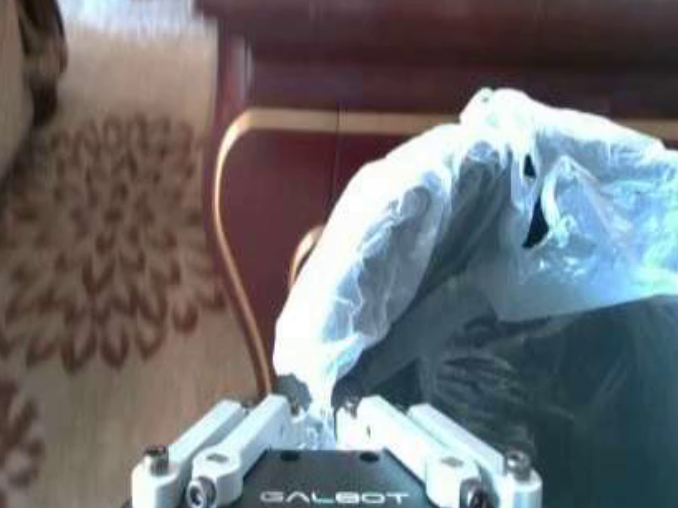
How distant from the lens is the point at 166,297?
3.014ft

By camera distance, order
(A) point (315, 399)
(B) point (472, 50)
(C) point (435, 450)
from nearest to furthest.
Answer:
1. (C) point (435, 450)
2. (A) point (315, 399)
3. (B) point (472, 50)

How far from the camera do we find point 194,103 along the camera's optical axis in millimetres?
1285

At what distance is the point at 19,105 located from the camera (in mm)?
1005

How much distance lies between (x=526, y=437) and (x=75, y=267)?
2.904 feet

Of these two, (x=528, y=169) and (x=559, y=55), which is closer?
(x=528, y=169)

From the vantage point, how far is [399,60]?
0.442 meters

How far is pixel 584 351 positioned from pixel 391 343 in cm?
9.1

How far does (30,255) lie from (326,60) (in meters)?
0.760

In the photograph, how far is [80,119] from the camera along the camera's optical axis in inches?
47.68

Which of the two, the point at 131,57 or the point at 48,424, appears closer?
the point at 48,424

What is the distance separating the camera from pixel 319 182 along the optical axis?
509 millimetres

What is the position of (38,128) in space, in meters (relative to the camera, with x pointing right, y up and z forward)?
(-0.694, 0.218, 1.161)

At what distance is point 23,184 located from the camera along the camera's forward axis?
1.044 meters

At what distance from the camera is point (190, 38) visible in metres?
1.507

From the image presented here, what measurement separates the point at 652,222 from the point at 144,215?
944 mm

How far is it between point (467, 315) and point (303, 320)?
0.293 feet

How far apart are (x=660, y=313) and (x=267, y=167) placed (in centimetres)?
33.3

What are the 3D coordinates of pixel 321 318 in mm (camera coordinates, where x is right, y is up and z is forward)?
(-7, -18, 205)

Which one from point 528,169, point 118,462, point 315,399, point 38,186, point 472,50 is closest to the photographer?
point 315,399

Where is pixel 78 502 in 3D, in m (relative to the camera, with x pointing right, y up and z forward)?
(-0.348, -0.248, 0.697)

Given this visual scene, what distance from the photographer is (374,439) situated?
158 millimetres

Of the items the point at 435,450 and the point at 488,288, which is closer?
the point at 435,450
